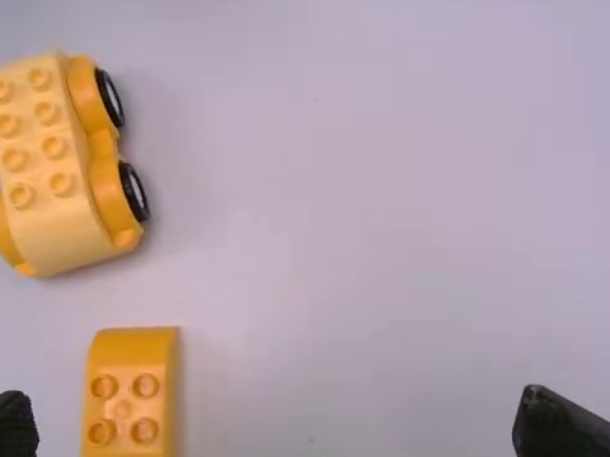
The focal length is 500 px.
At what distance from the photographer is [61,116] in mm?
191

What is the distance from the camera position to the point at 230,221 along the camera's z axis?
222 millimetres

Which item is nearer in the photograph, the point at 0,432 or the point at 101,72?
the point at 0,432

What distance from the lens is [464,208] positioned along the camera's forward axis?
0.226 meters

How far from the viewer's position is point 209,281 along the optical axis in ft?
0.705

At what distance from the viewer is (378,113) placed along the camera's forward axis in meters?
0.238

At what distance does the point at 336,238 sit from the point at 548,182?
99 mm

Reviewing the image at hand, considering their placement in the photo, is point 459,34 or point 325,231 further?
point 459,34

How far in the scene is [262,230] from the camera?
22.2 centimetres

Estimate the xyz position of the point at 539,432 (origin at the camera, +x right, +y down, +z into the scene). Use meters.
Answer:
(0.041, 0.035, 0.089)

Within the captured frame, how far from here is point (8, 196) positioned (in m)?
0.179

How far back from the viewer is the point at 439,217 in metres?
0.225

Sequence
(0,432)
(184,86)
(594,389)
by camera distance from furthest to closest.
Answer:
(184,86), (594,389), (0,432)

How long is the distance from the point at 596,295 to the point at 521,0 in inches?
5.86

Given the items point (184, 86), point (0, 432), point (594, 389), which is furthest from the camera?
point (184, 86)

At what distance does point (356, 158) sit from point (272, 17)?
8.7 cm

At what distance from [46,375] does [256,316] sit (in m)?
0.092

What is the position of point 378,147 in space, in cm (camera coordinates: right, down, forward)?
(3.3, -3.7, 23.3)

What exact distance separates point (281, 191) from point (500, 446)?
0.452 ft

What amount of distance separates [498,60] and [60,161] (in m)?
0.205

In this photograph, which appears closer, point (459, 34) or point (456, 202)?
point (456, 202)

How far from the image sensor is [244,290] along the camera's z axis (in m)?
0.214

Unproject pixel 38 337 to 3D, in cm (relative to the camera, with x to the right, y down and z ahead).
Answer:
(-11.5, 4.7, 20.6)
